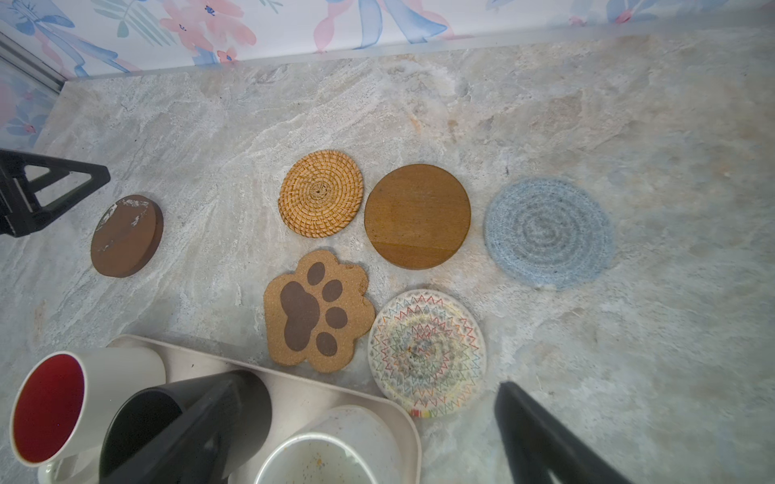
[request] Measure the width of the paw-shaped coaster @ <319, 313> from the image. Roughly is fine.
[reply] 5 in.
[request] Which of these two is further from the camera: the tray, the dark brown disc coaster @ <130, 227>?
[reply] The dark brown disc coaster.
